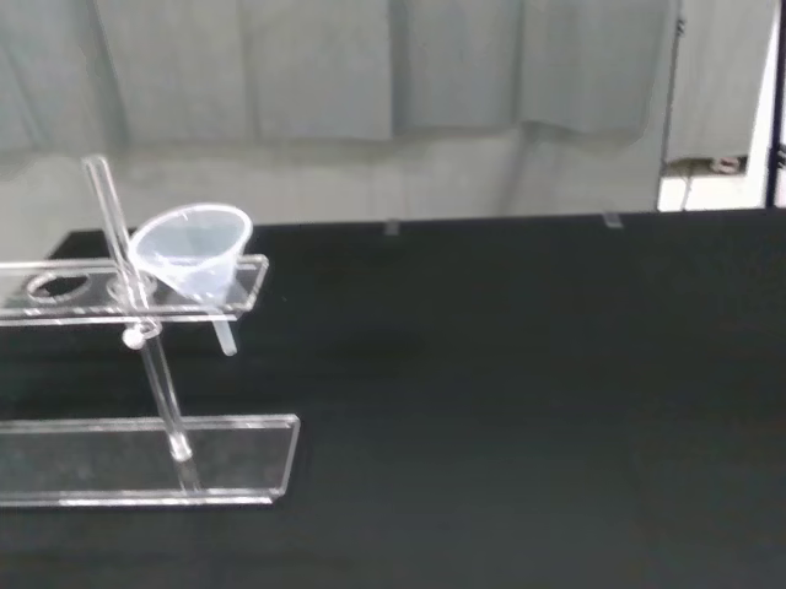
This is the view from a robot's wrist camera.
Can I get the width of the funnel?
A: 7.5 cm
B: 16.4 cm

A

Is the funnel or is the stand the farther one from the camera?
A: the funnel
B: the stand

B

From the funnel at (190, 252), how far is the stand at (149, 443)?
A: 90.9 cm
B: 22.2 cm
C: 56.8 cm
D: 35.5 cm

B

